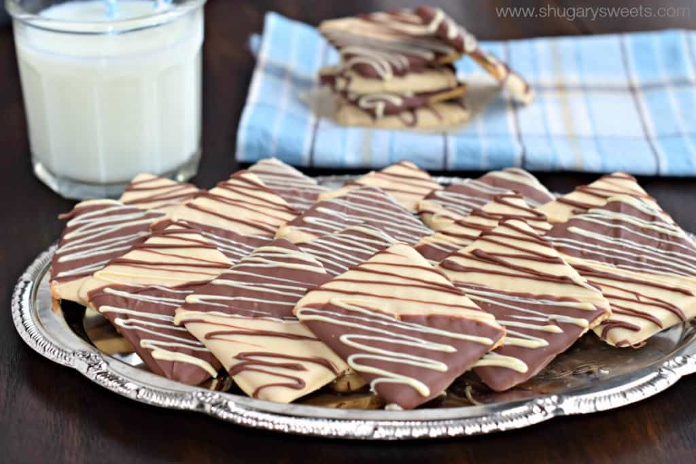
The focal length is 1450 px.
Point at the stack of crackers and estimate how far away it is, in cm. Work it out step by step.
Pixel: (406, 68)
Edge pixels: (323, 68), (523, 79)
Apparent size = sqrt((523 - 323)^2 + (79 - 68)^2) = 200 px
Physical size: about 10.3 cm
Depth = focal length * physical size / apparent size = 1450 * 10.3 / 200 = 74.7 cm
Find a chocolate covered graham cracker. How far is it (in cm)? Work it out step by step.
Pixel: (400, 325)
Edge pixels: (308, 294), (484, 352)
Apparent size = sqrt((484 - 308)^2 + (352 - 294)^2) = 185 px
Physical size: about 6.4 cm
Depth = focal length * physical size / apparent size = 1450 * 6.4 / 185 = 50.2 cm
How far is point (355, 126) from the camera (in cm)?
73.9
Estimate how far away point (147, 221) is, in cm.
58.3
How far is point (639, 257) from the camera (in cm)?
55.6
